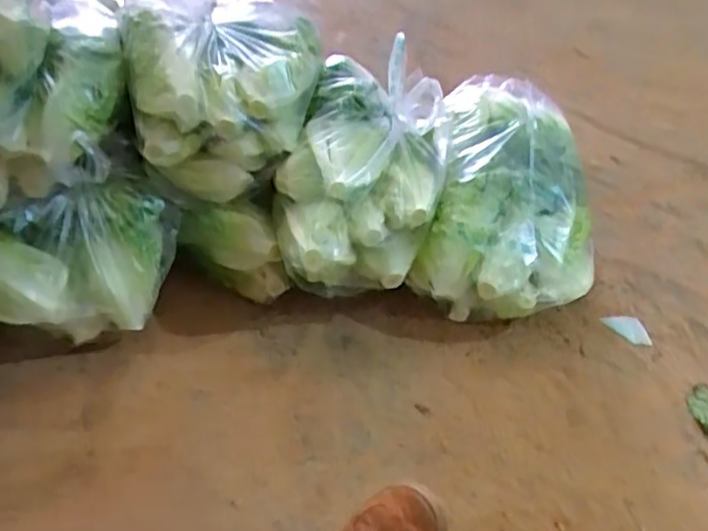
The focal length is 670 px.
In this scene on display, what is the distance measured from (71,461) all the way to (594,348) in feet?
2.454

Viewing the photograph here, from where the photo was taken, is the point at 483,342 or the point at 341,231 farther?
the point at 483,342

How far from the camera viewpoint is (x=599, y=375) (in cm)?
97.0

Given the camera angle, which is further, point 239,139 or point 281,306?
point 281,306

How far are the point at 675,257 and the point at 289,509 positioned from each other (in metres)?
0.762

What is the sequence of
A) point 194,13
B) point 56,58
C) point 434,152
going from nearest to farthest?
point 56,58 < point 194,13 < point 434,152

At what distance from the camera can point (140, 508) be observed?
2.623 ft

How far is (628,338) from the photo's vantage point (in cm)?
101.7

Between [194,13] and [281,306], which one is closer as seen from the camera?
[194,13]

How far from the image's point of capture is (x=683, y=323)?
1.047 metres

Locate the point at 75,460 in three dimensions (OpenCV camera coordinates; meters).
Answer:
(-0.349, 0.244, 0.835)

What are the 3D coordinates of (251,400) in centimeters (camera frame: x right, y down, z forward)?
(-13.7, 18.2, 89.7)

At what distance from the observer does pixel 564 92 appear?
1.569 metres

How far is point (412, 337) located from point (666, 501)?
397 mm

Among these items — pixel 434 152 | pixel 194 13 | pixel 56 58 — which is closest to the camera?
pixel 56 58

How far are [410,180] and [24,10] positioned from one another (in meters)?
0.502

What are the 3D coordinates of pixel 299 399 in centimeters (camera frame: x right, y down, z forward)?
(-7.5, 18.3, 91.2)

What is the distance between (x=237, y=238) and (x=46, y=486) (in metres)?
0.391

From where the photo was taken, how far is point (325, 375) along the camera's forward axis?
3.102ft

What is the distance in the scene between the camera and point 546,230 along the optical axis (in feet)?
3.199

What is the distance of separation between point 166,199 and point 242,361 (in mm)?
244

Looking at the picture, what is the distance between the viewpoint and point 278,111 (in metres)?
0.900

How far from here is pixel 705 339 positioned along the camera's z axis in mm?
1037
